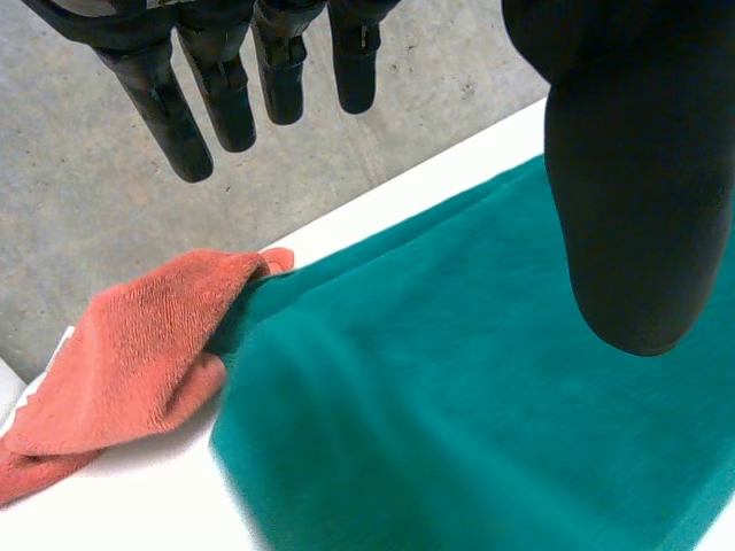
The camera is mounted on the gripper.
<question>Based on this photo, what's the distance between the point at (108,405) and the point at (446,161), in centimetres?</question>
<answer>~55.6 cm</answer>
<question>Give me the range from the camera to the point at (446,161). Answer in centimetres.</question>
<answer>~68.7 cm</answer>
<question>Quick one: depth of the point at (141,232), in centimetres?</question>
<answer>~60.7 cm</answer>
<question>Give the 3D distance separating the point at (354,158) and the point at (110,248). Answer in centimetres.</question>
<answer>~36.7 cm</answer>
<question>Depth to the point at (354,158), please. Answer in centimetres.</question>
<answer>~69.8 cm</answer>
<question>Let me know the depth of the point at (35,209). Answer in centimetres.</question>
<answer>~55.3 cm</answer>
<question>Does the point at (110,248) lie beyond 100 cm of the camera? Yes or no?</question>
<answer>No</answer>
